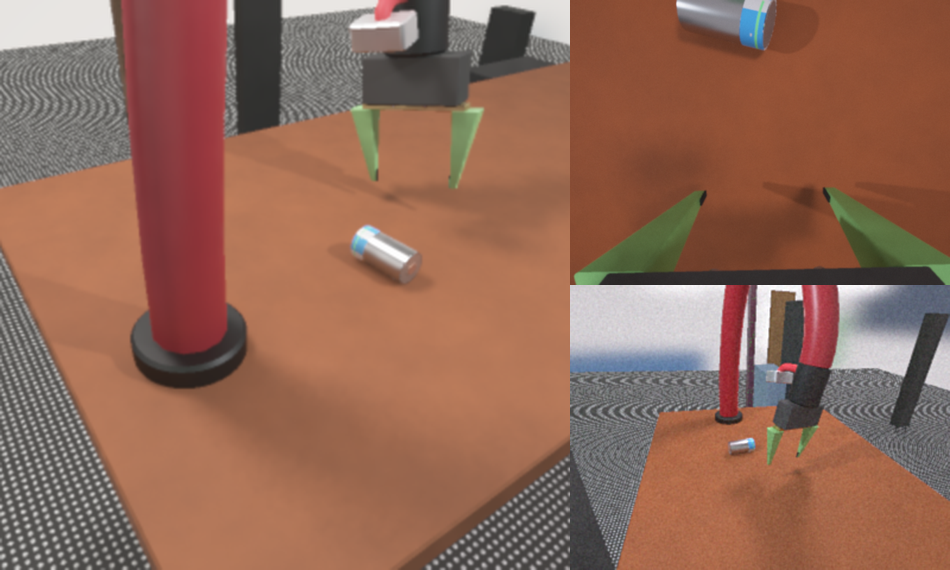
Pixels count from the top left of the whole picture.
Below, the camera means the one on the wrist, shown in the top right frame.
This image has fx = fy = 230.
From the viewpoint of this photo, the point at (857, 116) is 17.1 centimetres away.
Going straight from the battery located at (730, 20) to the point at (783, 233) covers 17.2 centimetres.
Of the point at (929, 27) and the point at (783, 233), the one with the larger depth is the point at (783, 233).
The battery located at (730, 20) sits 14.5 centimetres from the camera.
From the look of it, the point at (727, 255) is 21.3 centimetres from the camera.
The range from the camera to the point at (697, 14) is 14.9 centimetres.
